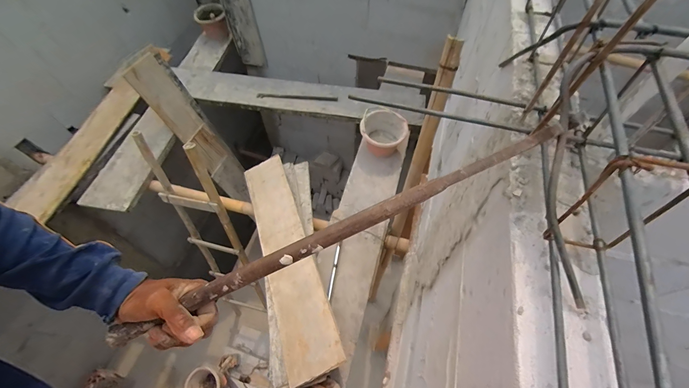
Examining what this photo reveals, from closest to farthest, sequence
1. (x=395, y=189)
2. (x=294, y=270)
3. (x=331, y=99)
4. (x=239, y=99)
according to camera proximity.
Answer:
(x=294, y=270)
(x=395, y=189)
(x=331, y=99)
(x=239, y=99)

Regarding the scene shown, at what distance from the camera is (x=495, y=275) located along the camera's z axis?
1.307ft

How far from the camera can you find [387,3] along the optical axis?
2107 millimetres

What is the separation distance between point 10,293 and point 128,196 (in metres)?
0.932

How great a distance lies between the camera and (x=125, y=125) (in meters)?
2.278

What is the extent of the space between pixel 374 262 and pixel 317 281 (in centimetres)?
33.1

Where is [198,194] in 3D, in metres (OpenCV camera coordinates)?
(-1.003, 0.005, 2.005)

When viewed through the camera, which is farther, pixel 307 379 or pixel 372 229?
pixel 372 229

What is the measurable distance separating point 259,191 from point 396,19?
1.689 metres

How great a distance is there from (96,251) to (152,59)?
227.4cm

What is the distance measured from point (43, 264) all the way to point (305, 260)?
110.5 cm

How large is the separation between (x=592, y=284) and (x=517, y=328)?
0.358 ft

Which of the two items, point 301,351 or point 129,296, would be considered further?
point 301,351

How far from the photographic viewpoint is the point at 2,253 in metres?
0.269

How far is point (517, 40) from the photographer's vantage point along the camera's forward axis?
1.931 ft

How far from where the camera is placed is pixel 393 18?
226.6 centimetres

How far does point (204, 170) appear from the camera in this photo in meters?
1.689

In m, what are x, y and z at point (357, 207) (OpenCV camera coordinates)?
(0.081, 0.088, 1.838)

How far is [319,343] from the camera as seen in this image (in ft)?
3.927

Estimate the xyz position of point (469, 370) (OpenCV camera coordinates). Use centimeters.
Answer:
(18.1, 25.5, 42.3)

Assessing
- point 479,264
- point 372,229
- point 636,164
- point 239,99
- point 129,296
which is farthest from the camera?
point 239,99

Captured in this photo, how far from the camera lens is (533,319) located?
0.319 metres

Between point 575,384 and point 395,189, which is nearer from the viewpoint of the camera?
point 575,384
